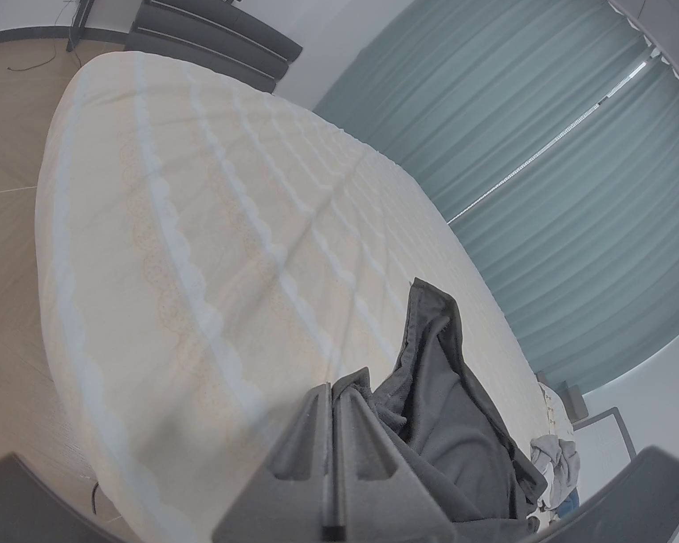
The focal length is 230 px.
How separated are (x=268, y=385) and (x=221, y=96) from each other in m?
0.379

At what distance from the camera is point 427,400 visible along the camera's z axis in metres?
0.208

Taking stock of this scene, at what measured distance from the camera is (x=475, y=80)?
117.7cm

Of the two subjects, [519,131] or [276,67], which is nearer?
[519,131]

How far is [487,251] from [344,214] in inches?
57.83

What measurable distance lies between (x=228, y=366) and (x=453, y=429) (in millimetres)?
270

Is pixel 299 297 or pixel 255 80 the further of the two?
pixel 255 80

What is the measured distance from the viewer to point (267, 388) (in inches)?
5.07

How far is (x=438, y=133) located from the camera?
1.422 metres

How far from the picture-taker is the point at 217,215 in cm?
16.9

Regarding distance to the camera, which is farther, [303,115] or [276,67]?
[276,67]

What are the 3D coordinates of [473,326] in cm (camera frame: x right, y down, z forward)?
(32.4, 13.3, 50.2)

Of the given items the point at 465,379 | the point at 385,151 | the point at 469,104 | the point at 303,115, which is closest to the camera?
the point at 465,379

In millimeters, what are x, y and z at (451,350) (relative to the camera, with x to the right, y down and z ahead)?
(163, 115, 306)

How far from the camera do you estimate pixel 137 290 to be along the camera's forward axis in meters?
0.103

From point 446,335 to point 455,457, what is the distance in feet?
0.540

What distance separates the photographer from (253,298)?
155 millimetres

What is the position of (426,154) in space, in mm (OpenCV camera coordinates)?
(634, -844, 1507)

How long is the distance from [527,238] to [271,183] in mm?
1641

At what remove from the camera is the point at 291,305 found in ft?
0.580

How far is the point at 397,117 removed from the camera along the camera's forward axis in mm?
1552

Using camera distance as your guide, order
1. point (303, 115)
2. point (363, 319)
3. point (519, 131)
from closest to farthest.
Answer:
point (363, 319), point (303, 115), point (519, 131)

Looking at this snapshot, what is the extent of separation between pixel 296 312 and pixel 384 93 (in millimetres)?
2054
